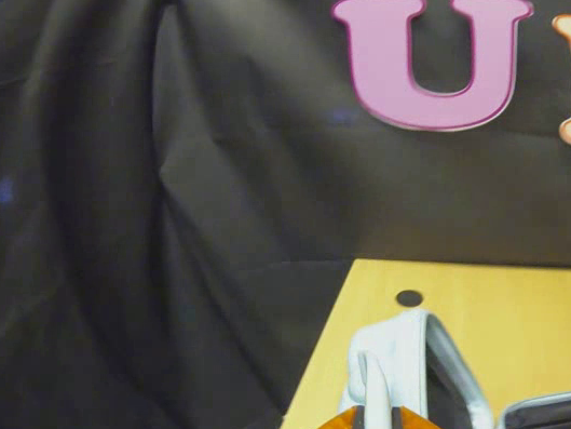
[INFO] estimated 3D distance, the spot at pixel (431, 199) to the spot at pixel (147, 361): 0.707 meters
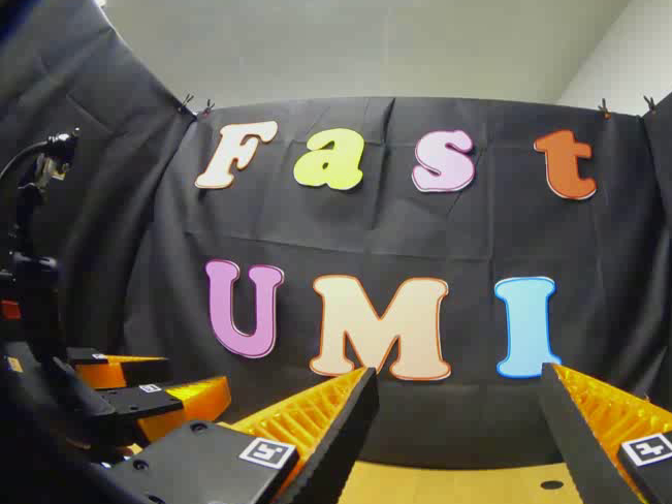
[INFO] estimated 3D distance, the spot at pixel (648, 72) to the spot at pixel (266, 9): 2.553 meters
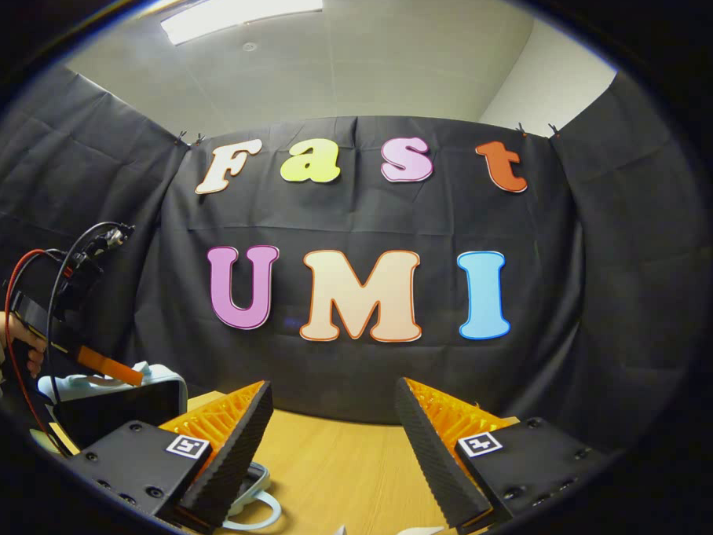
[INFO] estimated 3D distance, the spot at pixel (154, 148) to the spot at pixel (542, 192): 1.829 meters
